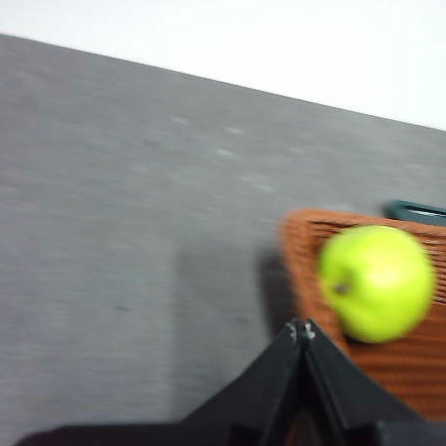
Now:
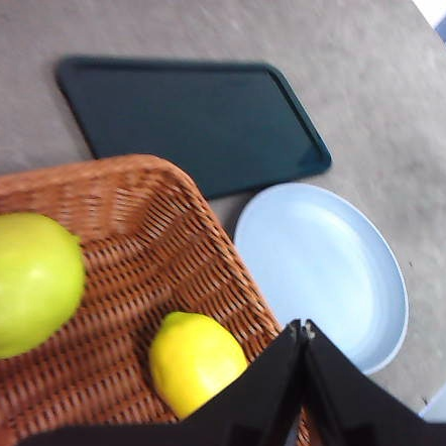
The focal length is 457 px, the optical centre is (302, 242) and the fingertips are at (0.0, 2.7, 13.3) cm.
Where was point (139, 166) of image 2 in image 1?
out of view
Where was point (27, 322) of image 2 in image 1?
[394, 293]
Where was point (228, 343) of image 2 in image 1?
out of view
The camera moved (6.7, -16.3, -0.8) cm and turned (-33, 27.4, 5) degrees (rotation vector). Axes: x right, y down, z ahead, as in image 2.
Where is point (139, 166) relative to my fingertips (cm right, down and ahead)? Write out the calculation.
In image 1: out of view, so can't triangulate
Depth: about 33.0 cm
Right of the camera = (x - centre x) * depth / focal length = (139 - 302) * 33.0 / 457 = -11.8 cm
Down from the camera = (y - centre y) * depth / focal length = (166 - 242) * 33.0 / 457 = -5.5 cm
From the fingertips = (right, down, depth) - fingertips = (-11.8, -5.5, 33.0) - (0.0, 2.7, 13.3) = (-11.8, -8.2, 19.7) cm
Between the fingers? no
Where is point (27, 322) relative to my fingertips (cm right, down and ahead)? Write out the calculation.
In image 1: (394, 293)
Lens distortion: small
Corrected for the turn = (394, 293) rotated by (33, -27.4, -5) degrees = (153, 6)
Disparity in y = 6 - 322 = -316 px
Pixels from centre = 6 - 242 = -236 px
Depth = (focal length * move down - pixels from centre * move ahead) / disparity = (457 * (-16.3) - (-236) * (-0.8)) / (-316) = (-7449.1 - 188.8) / (-316) = -7637.9 / (-316) = 24.2 cm
Right of the camera: about -14.4 cm
Down from the camera: about 4.2 cm
From the fingertips = (right, down, depth) - fingertips = (-14.4, 4.2, 24.2) - (0.0, 2.7, 13.3) = (-14.4, 1.5, 10.9) cm
Between the fingers? no
